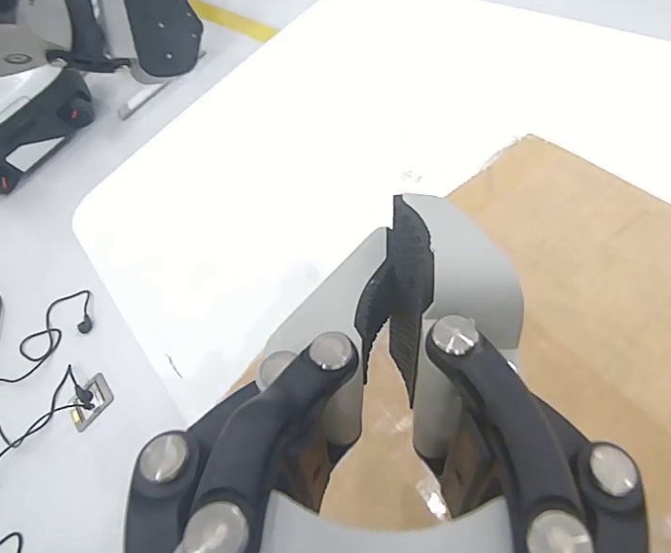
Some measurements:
Prompt: Check the photo: how much farther is the point at [56, 348] than the point at [226, 288]?
Response: 37.4 inches, approximately.

Prompt: Estimate the distance from the camera to the point at [31, 302].
Response: About 63.2 inches from the camera.

Prompt: Between the point at [246, 69] and the point at [479, 517], which is at greater depth?
Response: Farther: the point at [246, 69]

Prompt: Which is more close to camera, the point at [135, 35] or the point at [582, 501]?
Response: Should be the point at [582, 501].

Prompt: Distance between the point at [226, 288] and the point at [582, 501] please
Response: Straight line: 17.8 inches.

